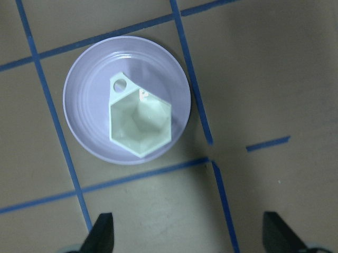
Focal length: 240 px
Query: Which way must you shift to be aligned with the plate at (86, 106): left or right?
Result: Left
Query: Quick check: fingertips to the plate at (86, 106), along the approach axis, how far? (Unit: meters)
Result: About 0.274 metres
